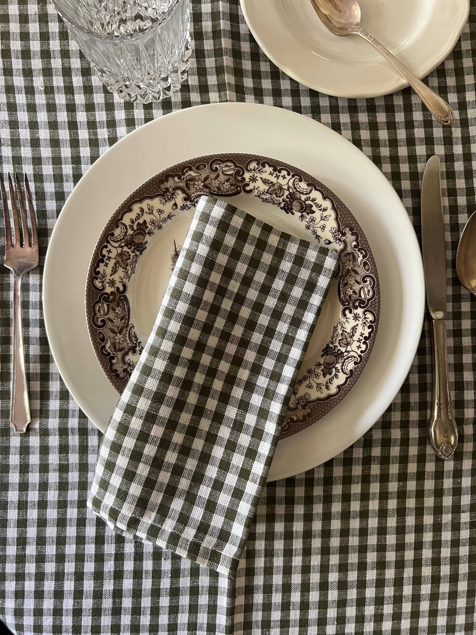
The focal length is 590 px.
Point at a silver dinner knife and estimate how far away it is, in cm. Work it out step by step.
Position in the image: (436, 310)
Edge pixels: (432, 158), (444, 458)
Apparent span = sqrt((444 - 432)**2 + (458 - 158)**2) = 300 px
Real span ~ 24.1 cm
Depth = focal length * real span / apparent span = 590 * 24.1 / 300 = 47.4 cm
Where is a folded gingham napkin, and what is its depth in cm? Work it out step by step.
Position in the image: (212, 387)
Edge pixels: (159, 545), (266, 225)
Apparent span = sqrt((266 - 159)**2 + (545 - 225)**2) = 337 px
Real span ~ 23.6 cm
Depth = focal length * real span / apparent span = 590 * 23.6 / 337 = 41.3 cm
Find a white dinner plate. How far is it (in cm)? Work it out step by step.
Position in the image: (291, 151)
Edge pixels: (65, 208), (421, 303)
Apparent span = sqrt((421 - 65)**2 + (303 - 208)**2) = 368 px
Real span ~ 27.8 cm
Depth = focal length * real span / apparent span = 590 * 27.8 / 368 = 44.6 cm
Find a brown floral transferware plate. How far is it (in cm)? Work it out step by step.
Position in the image: (159, 245)
Edge pixels: (98, 241), (378, 302)
Apparent span = sqrt((378 - 98)**2 + (302 - 241)**2) = 287 px
Real span ~ 20.9 cm
Depth = focal length * real span / apparent span = 590 * 20.9 / 287 = 43.0 cm
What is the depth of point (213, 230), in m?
0.409
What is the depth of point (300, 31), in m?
0.459
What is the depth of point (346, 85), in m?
0.455
